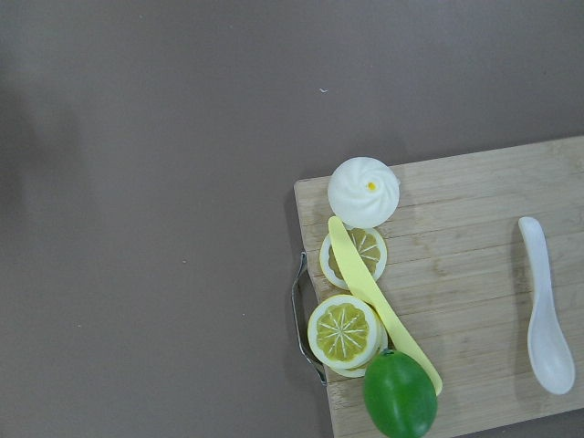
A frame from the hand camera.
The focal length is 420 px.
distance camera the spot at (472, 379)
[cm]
36.7
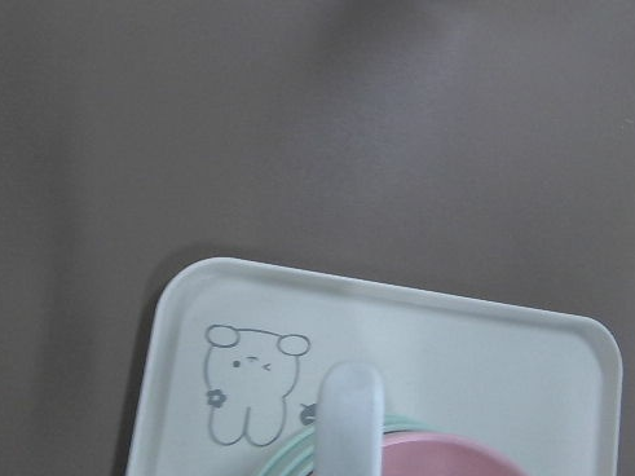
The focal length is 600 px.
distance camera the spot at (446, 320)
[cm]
37.3
